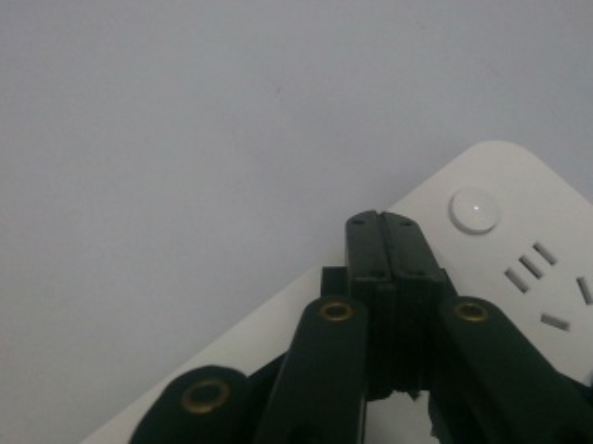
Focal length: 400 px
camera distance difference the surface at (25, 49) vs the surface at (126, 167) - 2.7cm
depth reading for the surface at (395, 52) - 18.6cm
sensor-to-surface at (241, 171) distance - 16.2cm
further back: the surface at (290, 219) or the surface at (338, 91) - the surface at (338, 91)
